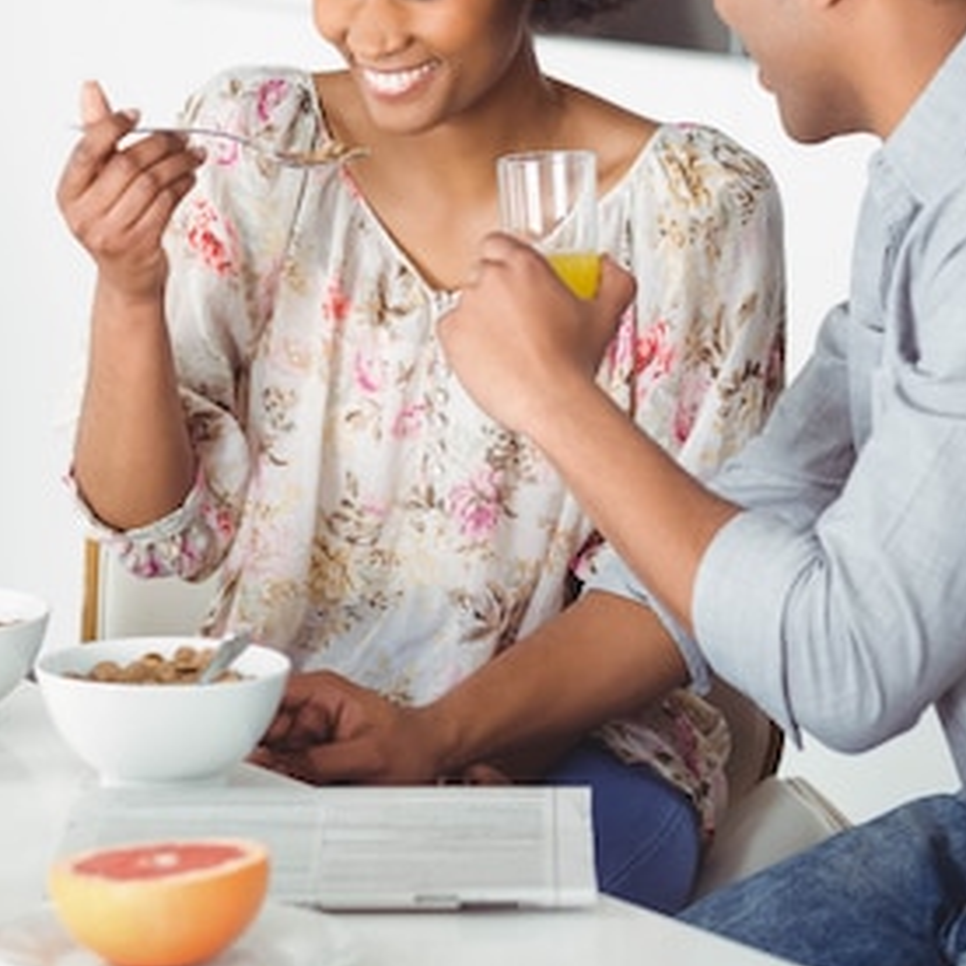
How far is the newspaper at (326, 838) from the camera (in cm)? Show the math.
Endpoints: (58, 845), (594, 849)
Actual span ≈ 29.0 cm
Span in the image = √((594 - 58)² + (849 - 845)²) = 536 px
Focal length ≈ 4410 px
Distance from the camera = focal length × actual span / span in the image = 4410 × 29.0 / 536 = 238.6 cm
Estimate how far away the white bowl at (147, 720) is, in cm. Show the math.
Endpoints: (34, 672), (291, 672)
Actual span ≈ 14.7 cm
Span in the image = 291 - 34 = 257 px
Distance from the camera = focal length × actual span / span in the image = 4410 × 14.7 / 257 = 252.2 cm
